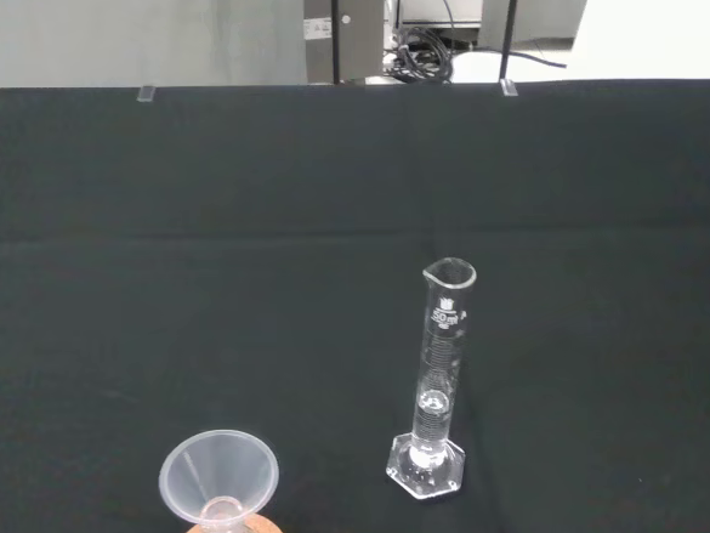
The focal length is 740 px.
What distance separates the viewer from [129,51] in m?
1.727

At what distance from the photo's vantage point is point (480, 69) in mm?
2452

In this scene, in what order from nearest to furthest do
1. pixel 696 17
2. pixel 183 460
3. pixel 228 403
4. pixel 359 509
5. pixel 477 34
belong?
pixel 183 460 < pixel 359 509 < pixel 228 403 < pixel 696 17 < pixel 477 34

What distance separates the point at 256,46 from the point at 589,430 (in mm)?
1519

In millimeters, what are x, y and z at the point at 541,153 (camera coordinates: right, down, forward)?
(229, -139, 913)

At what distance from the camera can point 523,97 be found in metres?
1.020

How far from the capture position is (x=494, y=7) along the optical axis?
2385 millimetres

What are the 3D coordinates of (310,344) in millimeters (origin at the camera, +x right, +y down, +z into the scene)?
(-40, 70, 662)

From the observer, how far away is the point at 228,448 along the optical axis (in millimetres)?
433

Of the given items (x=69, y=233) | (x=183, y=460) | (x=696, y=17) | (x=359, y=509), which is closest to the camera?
(x=183, y=460)

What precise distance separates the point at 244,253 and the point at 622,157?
1.575 ft

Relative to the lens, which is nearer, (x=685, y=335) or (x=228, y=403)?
(x=228, y=403)

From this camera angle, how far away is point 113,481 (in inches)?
21.79

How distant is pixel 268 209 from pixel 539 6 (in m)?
1.924

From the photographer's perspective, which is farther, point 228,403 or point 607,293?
point 607,293

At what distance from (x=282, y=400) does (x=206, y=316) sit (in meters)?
0.123

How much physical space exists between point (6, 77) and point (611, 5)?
1.279 meters

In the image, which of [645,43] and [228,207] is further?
[645,43]

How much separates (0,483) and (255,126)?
536mm

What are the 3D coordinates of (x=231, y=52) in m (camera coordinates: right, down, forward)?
(-0.307, -0.531, 1.855)

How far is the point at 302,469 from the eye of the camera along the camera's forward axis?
0.564m

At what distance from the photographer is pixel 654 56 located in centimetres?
141.4

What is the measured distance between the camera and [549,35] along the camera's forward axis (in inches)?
98.29
